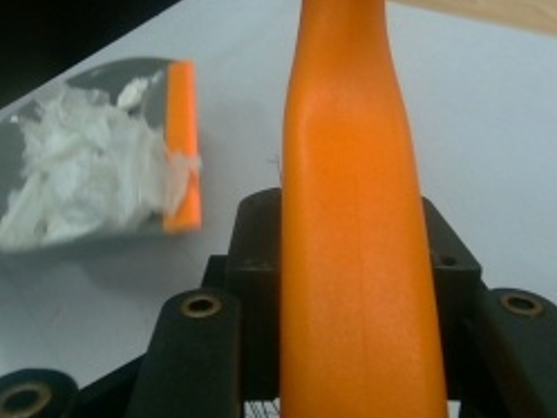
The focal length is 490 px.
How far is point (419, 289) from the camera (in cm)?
7.3
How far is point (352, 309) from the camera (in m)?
0.07
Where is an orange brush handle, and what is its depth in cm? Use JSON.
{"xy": [363, 387], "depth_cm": 6.7}
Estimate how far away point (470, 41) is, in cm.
37.3
